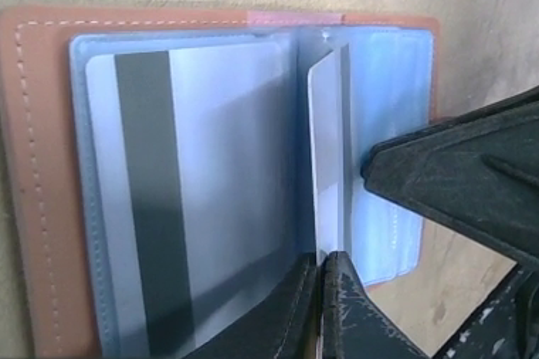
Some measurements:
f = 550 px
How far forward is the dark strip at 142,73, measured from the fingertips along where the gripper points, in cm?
1.2 centimeters
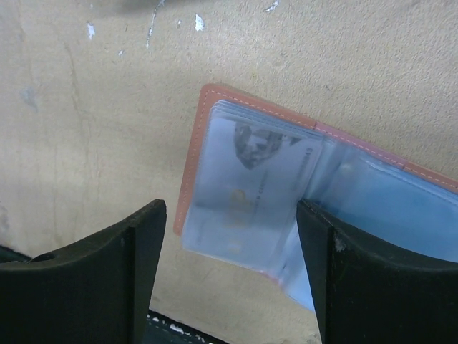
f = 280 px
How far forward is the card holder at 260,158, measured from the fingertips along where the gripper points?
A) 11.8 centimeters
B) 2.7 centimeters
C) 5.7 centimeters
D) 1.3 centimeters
D
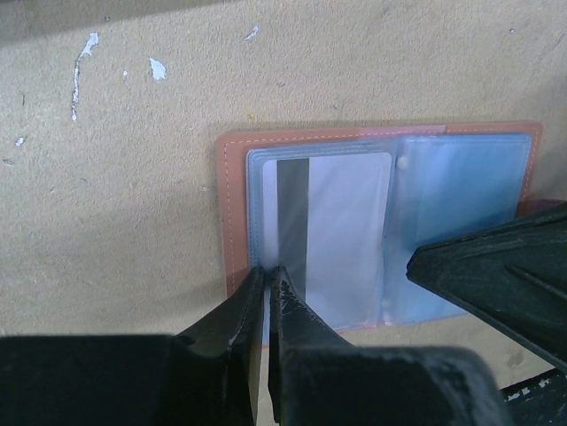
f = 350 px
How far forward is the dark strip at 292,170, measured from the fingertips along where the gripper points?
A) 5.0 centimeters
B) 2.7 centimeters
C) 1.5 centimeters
B
